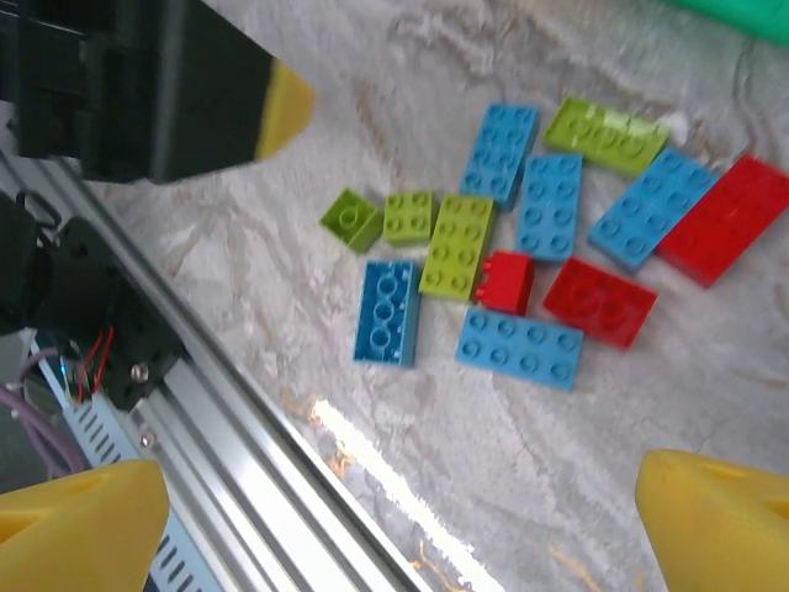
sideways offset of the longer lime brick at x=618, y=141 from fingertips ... Right 12.8cm.
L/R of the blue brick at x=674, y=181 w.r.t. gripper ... Right.
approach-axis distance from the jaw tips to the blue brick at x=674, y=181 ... 18.5cm.
